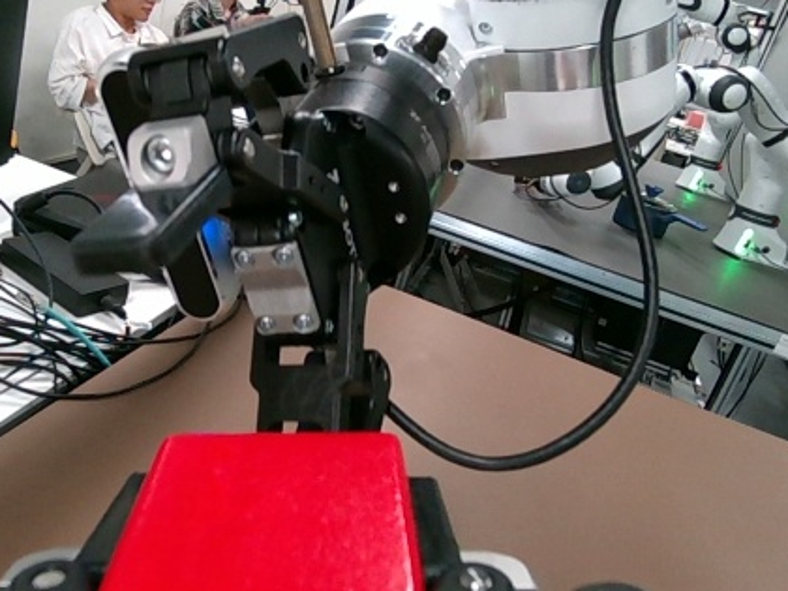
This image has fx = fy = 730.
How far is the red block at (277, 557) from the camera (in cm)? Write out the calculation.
Physical size ≈ 4.7 cm
Opposite edges: (113, 557), (419, 557)
Size in the image = 419 − 113 = 306 px
Distance = focal length × physical size / size in the image = 730 × 4.7 / 306 = 11.2 cm
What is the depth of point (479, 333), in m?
1.21
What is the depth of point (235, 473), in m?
0.13
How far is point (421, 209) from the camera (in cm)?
27.8
